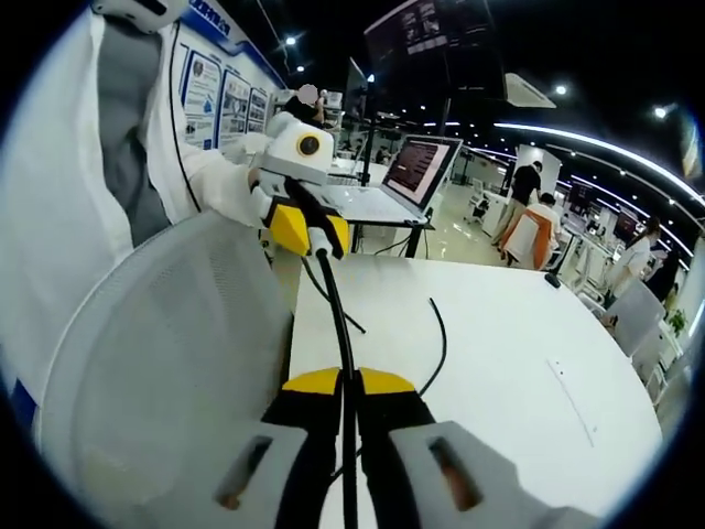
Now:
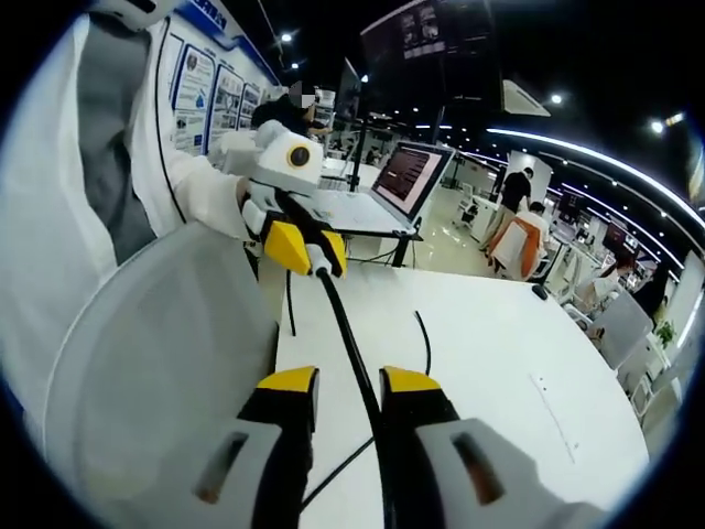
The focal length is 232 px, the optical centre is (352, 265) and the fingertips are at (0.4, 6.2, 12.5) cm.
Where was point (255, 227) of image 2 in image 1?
[261, 212]
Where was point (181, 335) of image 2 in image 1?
[195, 321]
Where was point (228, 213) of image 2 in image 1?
[241, 201]
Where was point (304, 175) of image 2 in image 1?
[314, 164]
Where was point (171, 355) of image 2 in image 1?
[184, 341]
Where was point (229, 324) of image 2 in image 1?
[244, 313]
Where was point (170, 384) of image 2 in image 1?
[182, 371]
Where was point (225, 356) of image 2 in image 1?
[240, 345]
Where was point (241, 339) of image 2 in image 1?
[257, 331]
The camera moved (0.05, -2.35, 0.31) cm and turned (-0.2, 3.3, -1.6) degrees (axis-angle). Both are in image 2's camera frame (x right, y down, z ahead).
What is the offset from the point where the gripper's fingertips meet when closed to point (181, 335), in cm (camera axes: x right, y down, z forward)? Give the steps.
Match in image 1: (195, 321)
Lens distortion: too large to triangulate
Depth ≈ 19.8 cm
Right of the camera ≈ -19.1 cm
Down from the camera ≈ 7.8 cm
Offset = (right, down, depth) − fingertips = (-19.1, 7.8, 19.8) − (0.4, 6.2, 12.5) = (-19.5, 1.6, 7.3) cm
Is that point where the fingertips would close? no
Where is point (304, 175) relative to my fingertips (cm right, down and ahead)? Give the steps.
Match in image 1: (314, 164)
Lens distortion: too large to triangulate
Depth ≈ 22.5 cm
Right of the camera ≈ -5.0 cm
Down from the camera ≈ -9.3 cm
Offset = (right, down, depth) − fingertips = (-5.0, -9.3, 22.5) − (0.4, 6.2, 12.5) = (-5.4, -15.5, 10.0) cm
Is that point where the fingertips would close? no
